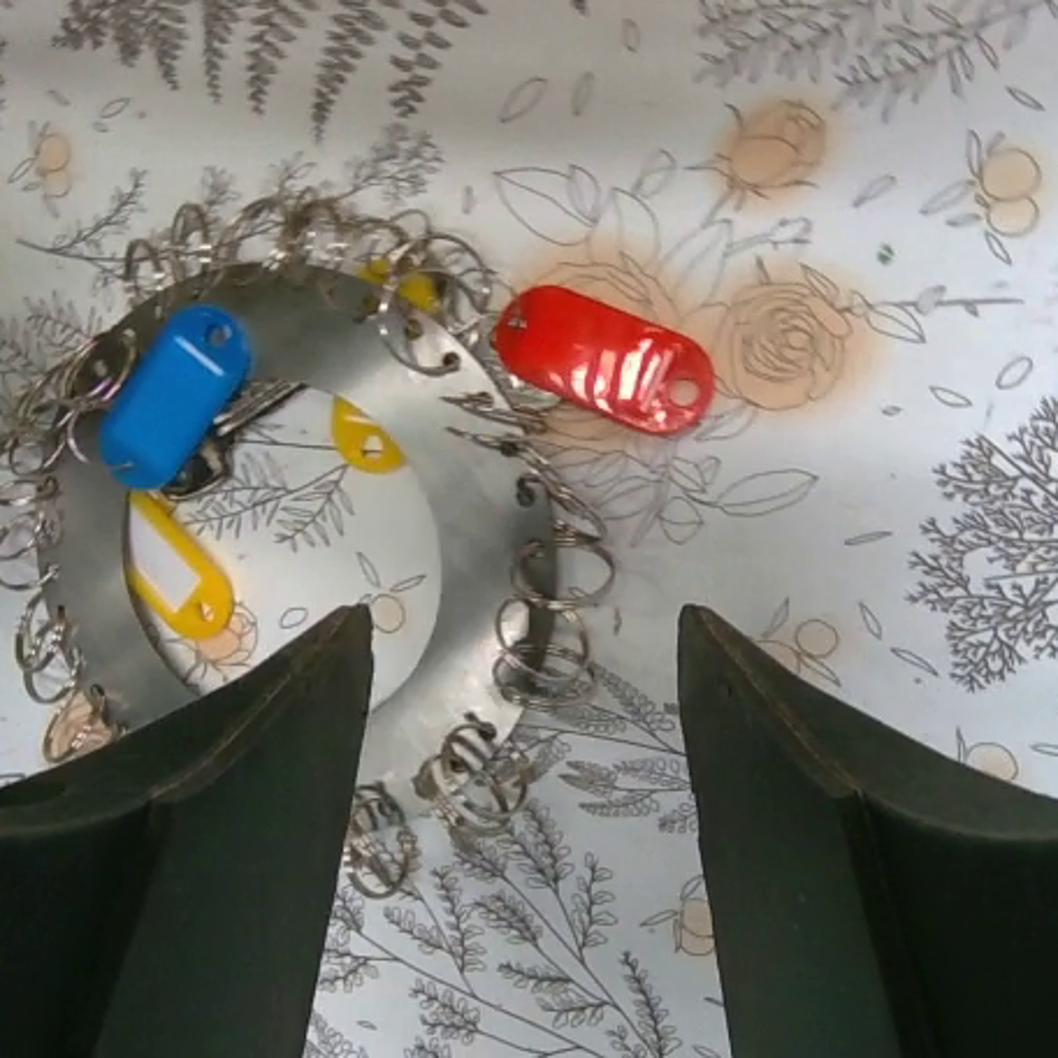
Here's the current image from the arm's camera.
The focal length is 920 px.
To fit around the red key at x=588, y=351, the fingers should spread 2.1 cm.
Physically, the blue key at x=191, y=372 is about 4.7 cm in length.
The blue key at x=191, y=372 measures 2.2 cm across.
